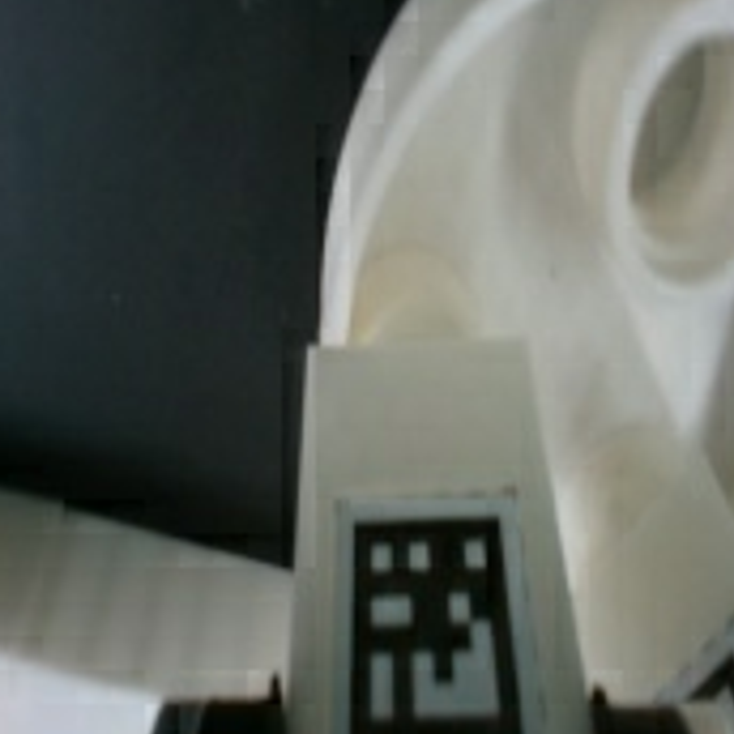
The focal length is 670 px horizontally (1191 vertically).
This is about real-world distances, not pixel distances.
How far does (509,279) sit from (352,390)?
57 mm

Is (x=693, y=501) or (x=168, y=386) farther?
(x=168, y=386)

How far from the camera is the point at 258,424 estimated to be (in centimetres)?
15.4

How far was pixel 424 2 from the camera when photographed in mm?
126

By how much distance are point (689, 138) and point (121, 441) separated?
0.408ft

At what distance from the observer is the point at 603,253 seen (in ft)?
0.444

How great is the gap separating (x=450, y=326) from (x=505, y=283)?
0.041 ft

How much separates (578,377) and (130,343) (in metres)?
0.096

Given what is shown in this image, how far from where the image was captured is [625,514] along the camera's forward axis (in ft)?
0.447

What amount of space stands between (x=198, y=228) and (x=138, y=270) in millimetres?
14

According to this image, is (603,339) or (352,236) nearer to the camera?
(352,236)

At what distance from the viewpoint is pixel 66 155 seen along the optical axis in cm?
13.7

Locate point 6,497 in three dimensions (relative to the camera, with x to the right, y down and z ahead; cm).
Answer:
(-7.9, 1.6, 15.2)

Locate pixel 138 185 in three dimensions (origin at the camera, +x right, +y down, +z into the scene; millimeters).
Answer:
(-46, -21, 139)

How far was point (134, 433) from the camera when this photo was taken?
15.3 centimetres

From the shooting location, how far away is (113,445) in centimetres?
15.4

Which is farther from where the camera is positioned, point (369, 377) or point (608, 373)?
point (608, 373)

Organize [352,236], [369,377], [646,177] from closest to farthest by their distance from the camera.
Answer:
[369,377]
[352,236]
[646,177]

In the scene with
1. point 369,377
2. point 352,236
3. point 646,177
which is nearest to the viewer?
point 369,377

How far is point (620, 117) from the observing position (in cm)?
10.6

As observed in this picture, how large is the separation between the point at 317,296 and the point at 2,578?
0.072m

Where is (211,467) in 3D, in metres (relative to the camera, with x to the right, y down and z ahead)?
(-0.036, 0.013, 0.156)

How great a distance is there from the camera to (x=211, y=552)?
161 millimetres
